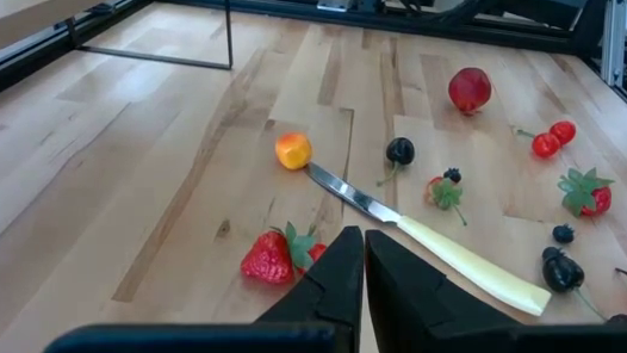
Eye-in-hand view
How far does the camera sit from the spot at pixel [507, 180], in centimetres? No need to be exact.
35
How far does the camera sit from the spot at pixel [547, 31], in centimetres? No need to be exact.
65
How far does the camera sit from the spot at pixel [41, 276], in centimetres? No need to be exact.
24
How far does the camera sit from the spot at pixel [417, 79], in centimetres? No need to be exact.
50
